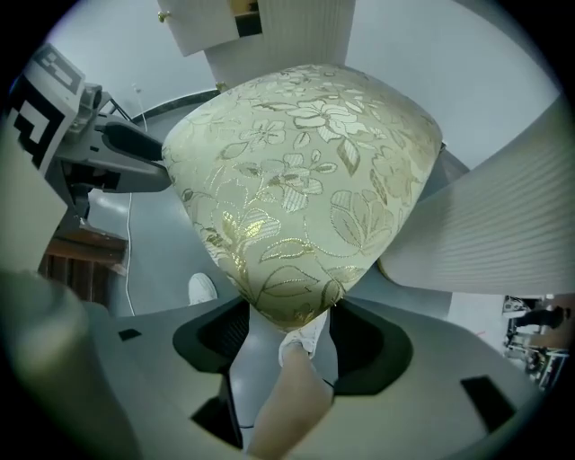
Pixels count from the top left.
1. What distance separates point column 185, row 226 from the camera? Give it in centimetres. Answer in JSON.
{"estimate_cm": 52.0}
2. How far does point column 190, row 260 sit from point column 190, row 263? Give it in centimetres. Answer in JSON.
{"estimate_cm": 1.1}
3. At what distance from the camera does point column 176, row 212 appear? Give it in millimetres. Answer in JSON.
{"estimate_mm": 540}
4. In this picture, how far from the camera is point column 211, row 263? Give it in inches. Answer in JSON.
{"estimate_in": 18.6}
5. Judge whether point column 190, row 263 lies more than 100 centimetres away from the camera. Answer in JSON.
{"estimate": false}
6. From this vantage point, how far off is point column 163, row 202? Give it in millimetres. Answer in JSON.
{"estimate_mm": 557}
